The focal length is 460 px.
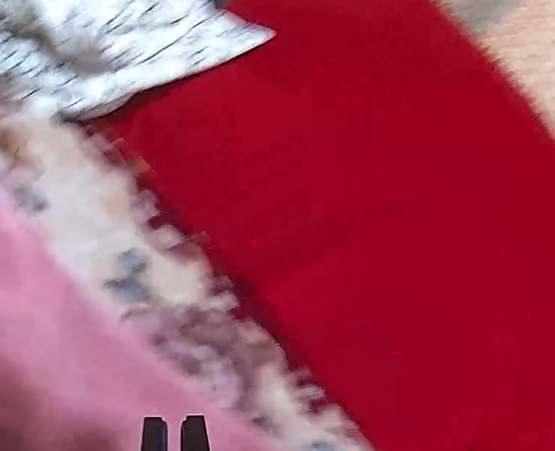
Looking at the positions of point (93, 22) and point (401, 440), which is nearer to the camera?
point (93, 22)

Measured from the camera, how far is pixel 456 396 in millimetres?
493

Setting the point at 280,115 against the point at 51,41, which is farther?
the point at 280,115

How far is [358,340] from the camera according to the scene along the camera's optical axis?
1.587 feet

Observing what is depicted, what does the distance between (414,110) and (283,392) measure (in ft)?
1.336

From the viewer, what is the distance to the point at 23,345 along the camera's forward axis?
18.3 centimetres

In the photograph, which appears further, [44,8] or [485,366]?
[485,366]

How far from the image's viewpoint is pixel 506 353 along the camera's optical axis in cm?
52.1

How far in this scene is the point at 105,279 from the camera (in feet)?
0.955

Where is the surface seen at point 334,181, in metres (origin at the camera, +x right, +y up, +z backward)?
(0.068, 0.052, -0.533)

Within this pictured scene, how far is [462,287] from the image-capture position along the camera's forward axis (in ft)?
1.738

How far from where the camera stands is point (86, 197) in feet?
1.112

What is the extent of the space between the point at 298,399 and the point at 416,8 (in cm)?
60.1

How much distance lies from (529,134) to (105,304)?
2.073 feet

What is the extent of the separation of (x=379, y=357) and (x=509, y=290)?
212mm

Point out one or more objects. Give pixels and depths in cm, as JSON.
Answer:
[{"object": "pink jacket", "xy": [19, 336], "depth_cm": 18.6}, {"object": "white printed cloth", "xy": [94, 15], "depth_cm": 37.2}]

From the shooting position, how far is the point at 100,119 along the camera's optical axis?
493mm

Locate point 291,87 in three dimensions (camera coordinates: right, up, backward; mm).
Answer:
(24, 175, -568)
